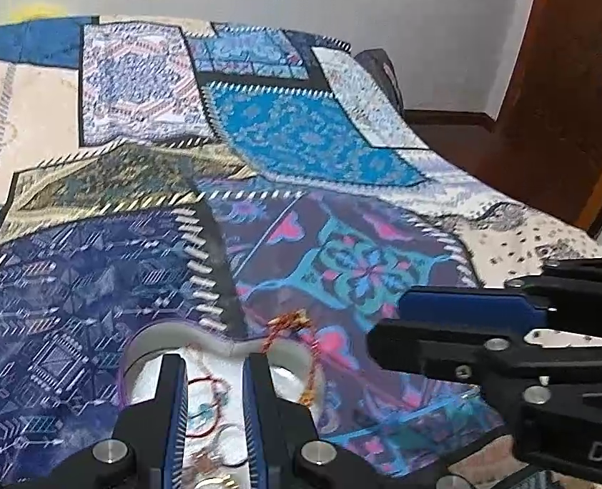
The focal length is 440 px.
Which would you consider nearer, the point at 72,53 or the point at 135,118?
the point at 135,118

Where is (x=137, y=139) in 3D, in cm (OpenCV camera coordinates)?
(-18.2, -12.2, 46.4)

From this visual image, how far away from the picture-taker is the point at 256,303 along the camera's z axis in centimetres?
26.2

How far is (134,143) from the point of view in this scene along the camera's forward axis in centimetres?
43.6

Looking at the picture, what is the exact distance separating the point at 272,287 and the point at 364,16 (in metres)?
1.572

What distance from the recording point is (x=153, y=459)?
0.074 metres

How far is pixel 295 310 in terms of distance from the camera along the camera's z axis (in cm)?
26.5

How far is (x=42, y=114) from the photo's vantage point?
1.522 ft

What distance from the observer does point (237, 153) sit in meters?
0.476

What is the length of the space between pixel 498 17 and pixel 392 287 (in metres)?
2.085

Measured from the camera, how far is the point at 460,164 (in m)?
1.824

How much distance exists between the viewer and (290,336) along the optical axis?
0.228 meters

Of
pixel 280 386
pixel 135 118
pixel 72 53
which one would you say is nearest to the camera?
pixel 280 386

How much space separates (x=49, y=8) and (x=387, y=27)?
1.246 metres

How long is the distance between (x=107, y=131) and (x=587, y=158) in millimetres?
1928

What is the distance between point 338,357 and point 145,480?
0.198m

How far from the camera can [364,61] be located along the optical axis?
1563 millimetres

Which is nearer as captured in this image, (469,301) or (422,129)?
(469,301)

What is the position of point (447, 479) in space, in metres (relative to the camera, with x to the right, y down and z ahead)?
(0.030, 0.043, 0.072)

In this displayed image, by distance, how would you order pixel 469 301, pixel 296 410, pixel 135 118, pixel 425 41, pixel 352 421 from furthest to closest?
1. pixel 425 41
2. pixel 135 118
3. pixel 352 421
4. pixel 469 301
5. pixel 296 410

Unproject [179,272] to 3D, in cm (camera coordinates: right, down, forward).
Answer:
(-7.4, 1.7, 26.1)

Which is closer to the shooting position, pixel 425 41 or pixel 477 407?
pixel 477 407

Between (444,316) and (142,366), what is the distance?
13.9 cm
